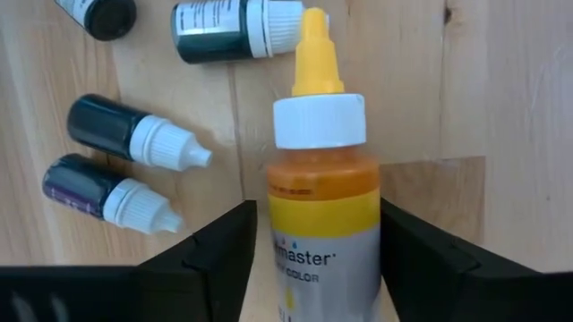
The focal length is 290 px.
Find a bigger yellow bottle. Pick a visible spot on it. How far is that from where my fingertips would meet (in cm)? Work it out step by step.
Where the fingertips would meet: at (315, 214), depth ≈ 11.0 cm
Bigger yellow bottle: at (323, 178), depth ≈ 7.4 cm
Ahead = object depth - fingertip depth = 7.4 - 11.0 = -3.6 cm
Right of the fingertips ≈ -0.1 cm
Down from the fingertips ≈ -1.5 cm
Total distance = √(ahead² + right² + down²) = √((-3.6)² + (-0.1)² + (-1.5)²) = 3.9 cm
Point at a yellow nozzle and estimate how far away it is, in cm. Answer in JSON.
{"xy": [317, 80], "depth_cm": 8.0}
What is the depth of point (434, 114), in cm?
9.5
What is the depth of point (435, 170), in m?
0.099
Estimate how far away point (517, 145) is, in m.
0.094
